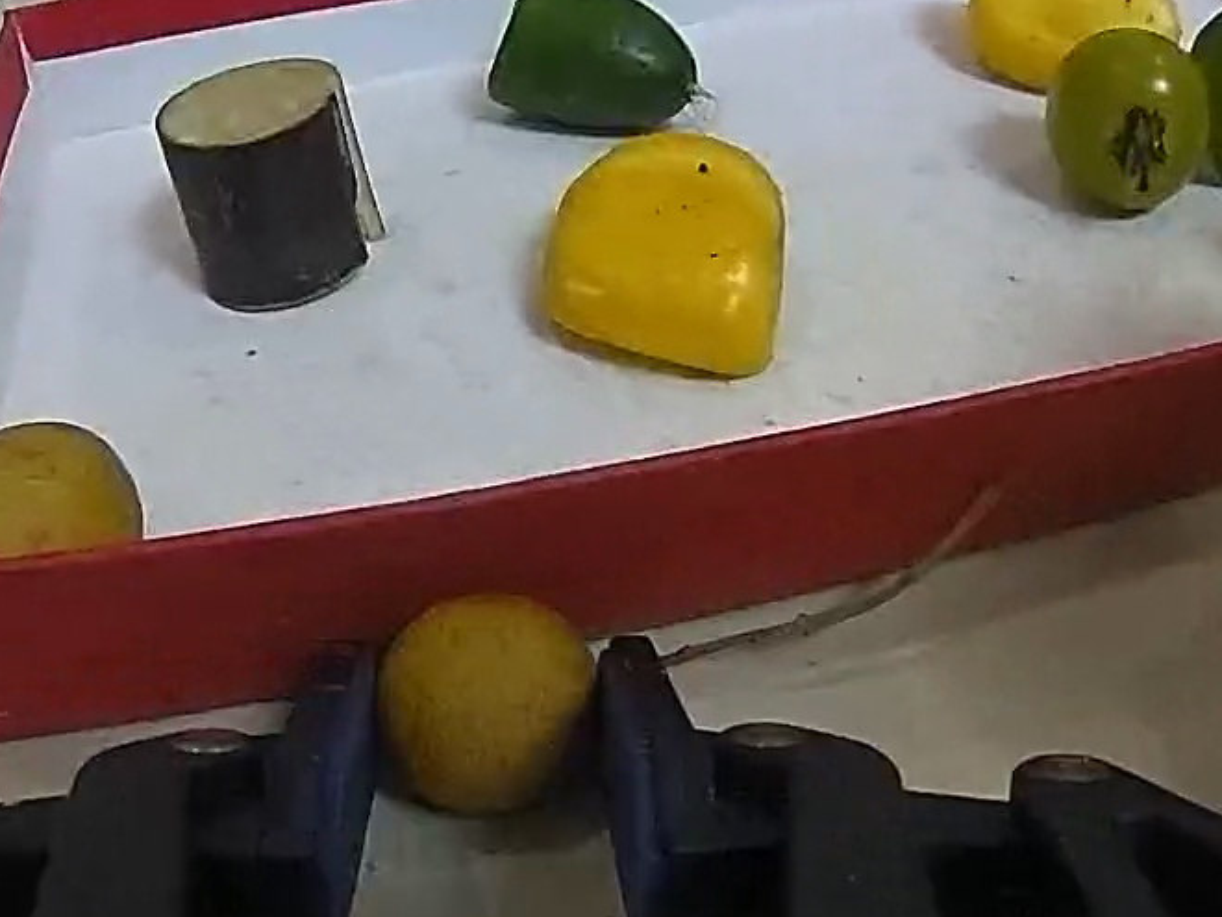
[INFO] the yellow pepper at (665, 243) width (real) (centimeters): 3.8
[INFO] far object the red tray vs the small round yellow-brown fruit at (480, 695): red tray
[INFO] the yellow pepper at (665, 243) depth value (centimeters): 21.6
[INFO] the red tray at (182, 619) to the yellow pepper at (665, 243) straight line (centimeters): 9.8
